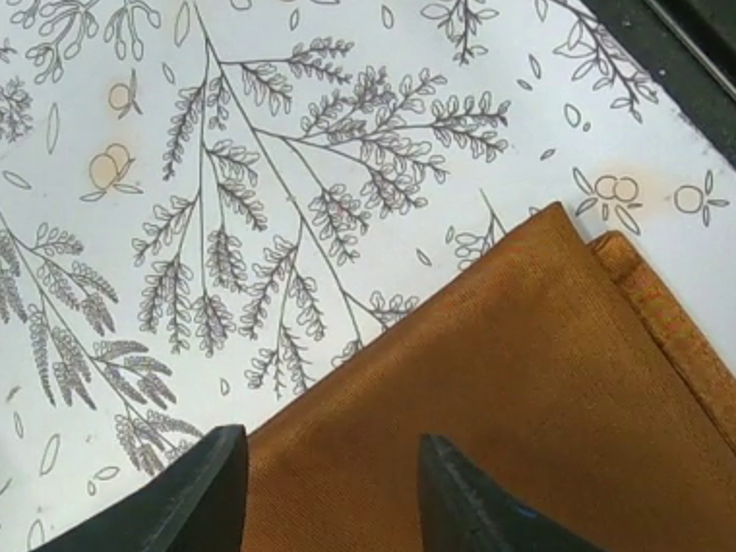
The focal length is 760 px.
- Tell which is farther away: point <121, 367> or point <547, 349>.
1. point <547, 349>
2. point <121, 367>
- 2
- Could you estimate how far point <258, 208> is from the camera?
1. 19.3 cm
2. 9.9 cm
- 1
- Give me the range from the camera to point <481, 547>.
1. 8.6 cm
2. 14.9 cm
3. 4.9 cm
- 1
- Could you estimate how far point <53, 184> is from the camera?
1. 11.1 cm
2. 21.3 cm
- 2
